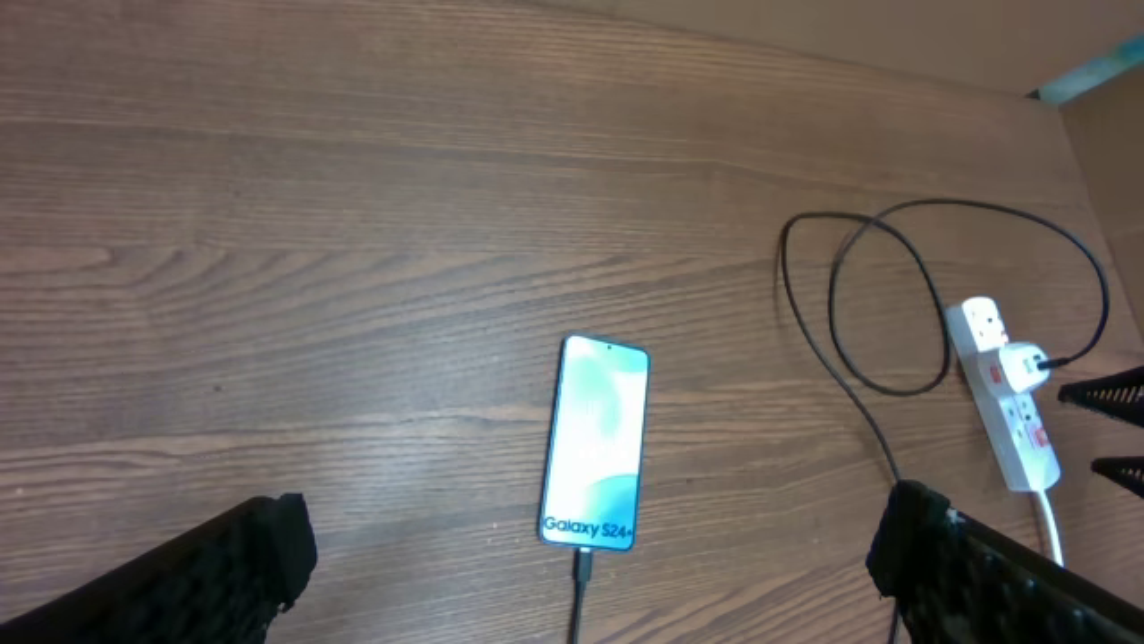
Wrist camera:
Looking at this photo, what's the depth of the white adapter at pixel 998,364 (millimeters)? 594 mm
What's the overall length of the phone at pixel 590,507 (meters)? 0.157 m
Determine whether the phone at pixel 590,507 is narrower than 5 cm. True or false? false
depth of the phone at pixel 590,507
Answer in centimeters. 43.3 cm
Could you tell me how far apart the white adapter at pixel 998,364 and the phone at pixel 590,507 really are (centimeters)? 46.5 cm
